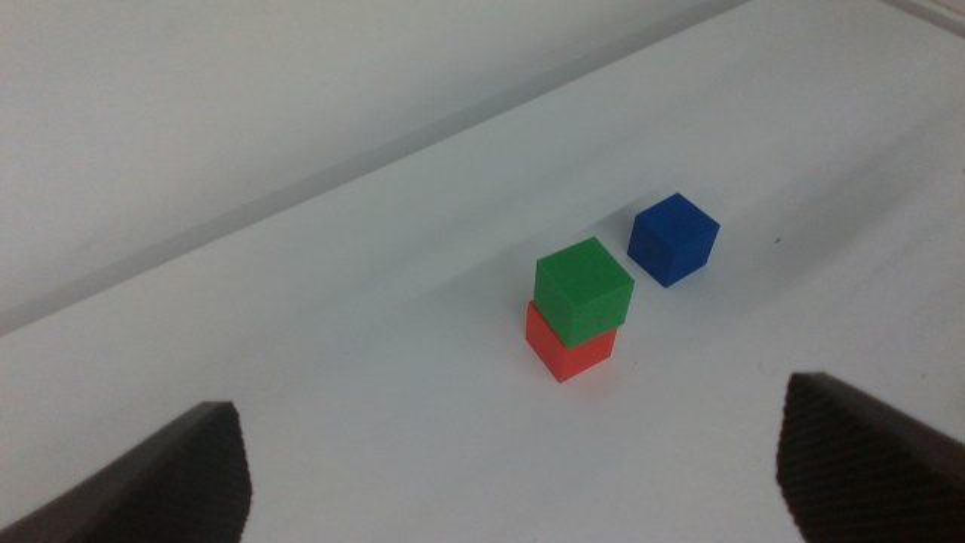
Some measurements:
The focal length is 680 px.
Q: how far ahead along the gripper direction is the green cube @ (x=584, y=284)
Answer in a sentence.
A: The approach depth from the fingertips to the green cube @ (x=584, y=284) is about 32.3cm.
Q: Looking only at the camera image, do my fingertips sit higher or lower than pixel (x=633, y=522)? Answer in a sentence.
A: The fingertips are higher in the camera image.
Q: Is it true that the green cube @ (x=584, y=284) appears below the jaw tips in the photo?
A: No.
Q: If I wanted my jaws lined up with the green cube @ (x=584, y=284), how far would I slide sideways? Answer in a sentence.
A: Measured sideways from the fingers, the position of the green cube @ (x=584, y=284) is 6.5cm right.
